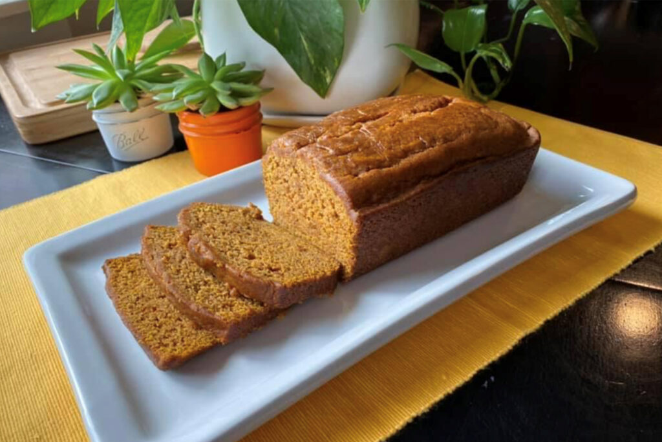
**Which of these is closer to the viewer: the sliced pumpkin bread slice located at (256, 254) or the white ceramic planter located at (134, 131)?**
the sliced pumpkin bread slice

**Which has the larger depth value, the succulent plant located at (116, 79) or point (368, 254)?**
the succulent plant located at (116, 79)

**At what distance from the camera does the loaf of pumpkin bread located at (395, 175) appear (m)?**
0.463 meters

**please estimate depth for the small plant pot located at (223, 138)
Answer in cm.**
56.9 centimeters

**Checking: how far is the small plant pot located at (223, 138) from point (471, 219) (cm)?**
18.9 centimeters

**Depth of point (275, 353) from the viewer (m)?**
0.429 meters

